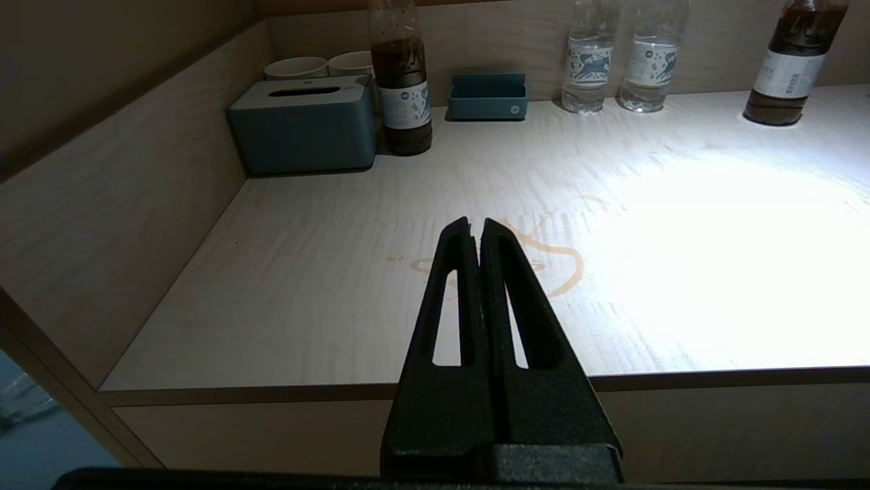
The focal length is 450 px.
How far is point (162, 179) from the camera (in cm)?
40.5
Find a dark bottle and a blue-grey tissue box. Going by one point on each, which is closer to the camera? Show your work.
Dark bottle: at (769, 97), depth ≈ 58.6 cm
Blue-grey tissue box: at (300, 120), depth ≈ 51.7 cm
Comparison: 51.7 < 58.6
Answer: blue-grey tissue box
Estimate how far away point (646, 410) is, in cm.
33.2
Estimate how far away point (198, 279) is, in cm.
42.1
